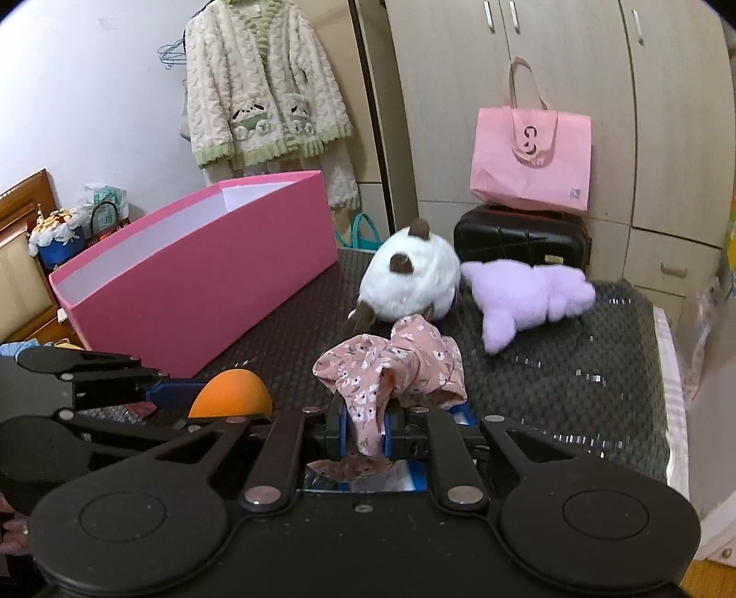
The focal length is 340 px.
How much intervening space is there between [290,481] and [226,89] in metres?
1.114

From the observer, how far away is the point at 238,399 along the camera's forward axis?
173 millimetres

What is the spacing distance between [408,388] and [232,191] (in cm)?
43.0

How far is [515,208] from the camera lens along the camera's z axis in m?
0.801

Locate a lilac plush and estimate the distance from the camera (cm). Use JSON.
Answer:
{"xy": [529, 294], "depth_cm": 22.9}

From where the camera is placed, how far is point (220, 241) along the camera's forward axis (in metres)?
0.263

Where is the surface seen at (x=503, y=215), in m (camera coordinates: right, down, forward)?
(0.364, -0.272, 0.810)

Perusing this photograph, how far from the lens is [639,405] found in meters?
0.166

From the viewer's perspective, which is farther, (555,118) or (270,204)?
(555,118)

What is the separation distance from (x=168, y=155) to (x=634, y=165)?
1.774 meters

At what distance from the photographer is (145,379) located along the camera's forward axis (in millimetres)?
170

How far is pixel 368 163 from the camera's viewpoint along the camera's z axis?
123.1 centimetres

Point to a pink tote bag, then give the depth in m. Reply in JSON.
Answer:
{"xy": [529, 156], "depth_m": 0.714}

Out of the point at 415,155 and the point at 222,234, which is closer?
the point at 222,234

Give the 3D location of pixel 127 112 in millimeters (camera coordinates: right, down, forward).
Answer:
(-1027, -906, 1021)

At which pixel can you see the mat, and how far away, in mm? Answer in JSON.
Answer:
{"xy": [575, 391], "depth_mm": 191}

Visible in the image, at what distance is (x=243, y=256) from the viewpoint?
28.8 centimetres

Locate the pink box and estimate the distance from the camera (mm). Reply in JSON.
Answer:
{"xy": [198, 285], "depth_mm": 255}

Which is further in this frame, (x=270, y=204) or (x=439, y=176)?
(x=439, y=176)

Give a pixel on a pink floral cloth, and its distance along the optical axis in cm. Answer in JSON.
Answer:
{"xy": [396, 368], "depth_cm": 12.5}

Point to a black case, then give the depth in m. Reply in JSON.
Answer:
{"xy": [520, 239], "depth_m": 0.754}

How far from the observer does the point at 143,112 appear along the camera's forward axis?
3.534 ft

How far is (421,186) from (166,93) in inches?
48.84
